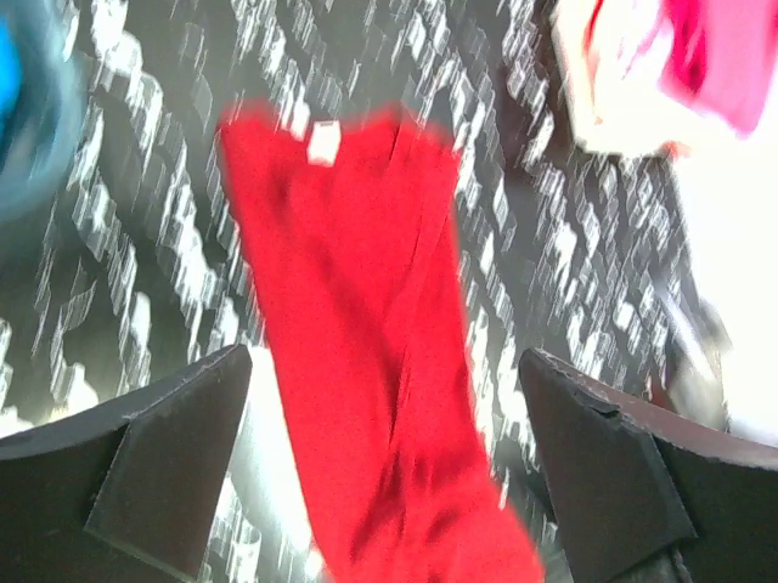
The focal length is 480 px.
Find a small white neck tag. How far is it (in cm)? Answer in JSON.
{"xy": [325, 136], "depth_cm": 48.2}
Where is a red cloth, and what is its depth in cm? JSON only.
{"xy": [349, 245], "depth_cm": 47.8}
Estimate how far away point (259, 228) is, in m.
0.444
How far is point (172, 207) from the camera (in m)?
0.417
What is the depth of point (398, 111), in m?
0.522
